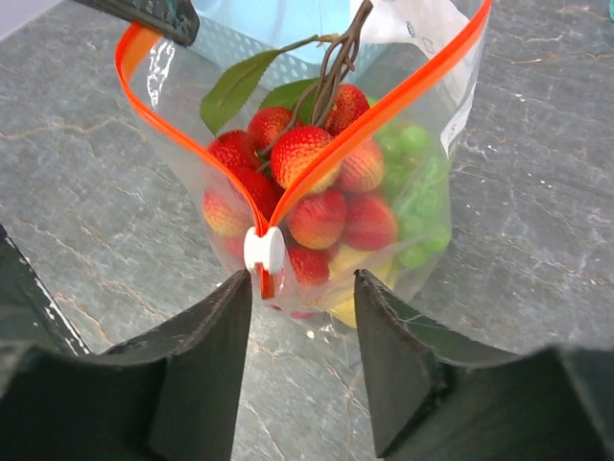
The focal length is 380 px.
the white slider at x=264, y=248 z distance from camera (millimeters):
136
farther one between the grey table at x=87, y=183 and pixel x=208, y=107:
grey table at x=87, y=183
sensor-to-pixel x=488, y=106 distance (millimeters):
405
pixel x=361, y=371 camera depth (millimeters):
308
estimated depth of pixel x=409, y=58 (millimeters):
445
